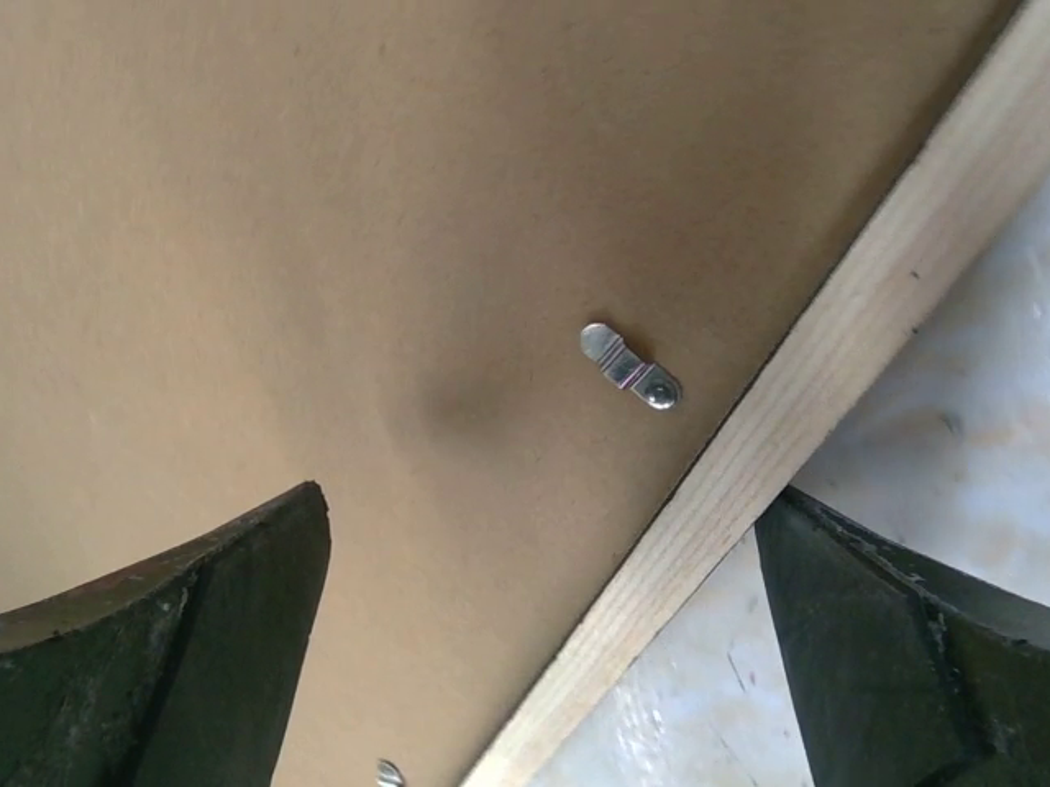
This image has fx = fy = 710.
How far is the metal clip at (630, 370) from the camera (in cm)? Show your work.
Real span ≈ 2.4 cm
Opposite edges: (581, 333), (675, 404)
Span in pixels = √((675 - 581)² + (404 - 333)²) = 118 px
Depth = focal length · real span / span in pixels = 710 · 2.4 / 118 = 14.4 cm
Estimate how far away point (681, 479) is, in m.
0.150
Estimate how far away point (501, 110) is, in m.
0.132
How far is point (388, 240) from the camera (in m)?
0.153
